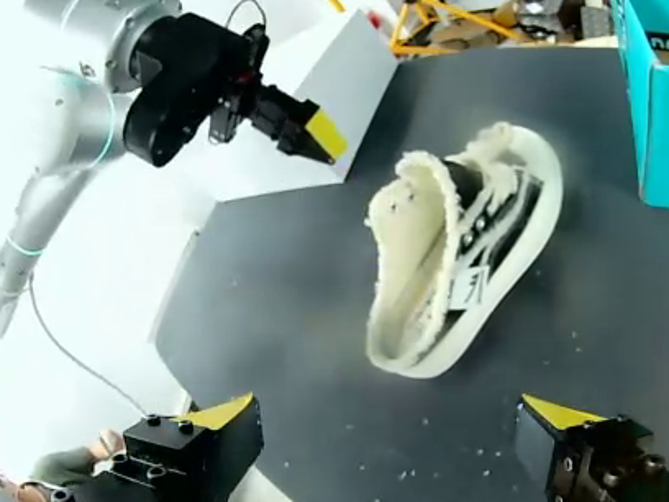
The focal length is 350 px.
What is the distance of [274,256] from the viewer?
51.5 cm

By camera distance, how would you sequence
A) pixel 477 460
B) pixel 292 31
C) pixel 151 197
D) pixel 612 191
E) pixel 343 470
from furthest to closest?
1. pixel 292 31
2. pixel 151 197
3. pixel 343 470
4. pixel 612 191
5. pixel 477 460

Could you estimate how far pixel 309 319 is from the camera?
0.413m

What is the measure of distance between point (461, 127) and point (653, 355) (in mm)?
344

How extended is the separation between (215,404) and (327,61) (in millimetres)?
523

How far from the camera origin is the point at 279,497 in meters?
1.118

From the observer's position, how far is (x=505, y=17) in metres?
1.501

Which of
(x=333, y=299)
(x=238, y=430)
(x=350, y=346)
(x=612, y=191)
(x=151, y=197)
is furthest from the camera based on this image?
(x=151, y=197)

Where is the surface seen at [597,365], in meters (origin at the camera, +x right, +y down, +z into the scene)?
(0.197, 0.084, 0.196)

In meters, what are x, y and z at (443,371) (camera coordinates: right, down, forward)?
(0.093, 0.105, 0.278)

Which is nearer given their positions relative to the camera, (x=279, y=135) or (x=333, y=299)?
(x=279, y=135)

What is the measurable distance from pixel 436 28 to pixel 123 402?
9.323 feet

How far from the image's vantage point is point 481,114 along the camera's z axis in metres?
0.395

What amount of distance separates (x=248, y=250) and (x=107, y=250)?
1139 mm

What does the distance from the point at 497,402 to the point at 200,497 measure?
0.244 metres

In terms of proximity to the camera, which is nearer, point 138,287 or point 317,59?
point 317,59

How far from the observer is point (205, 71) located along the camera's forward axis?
0.207 meters

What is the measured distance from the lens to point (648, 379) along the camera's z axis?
16.2cm

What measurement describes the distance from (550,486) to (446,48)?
2.231m

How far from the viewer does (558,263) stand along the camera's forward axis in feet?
0.834

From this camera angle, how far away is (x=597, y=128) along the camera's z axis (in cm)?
27.9

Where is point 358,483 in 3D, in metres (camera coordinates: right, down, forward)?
(0.015, 0.218, 0.275)

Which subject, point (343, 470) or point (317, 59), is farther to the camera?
point (317, 59)
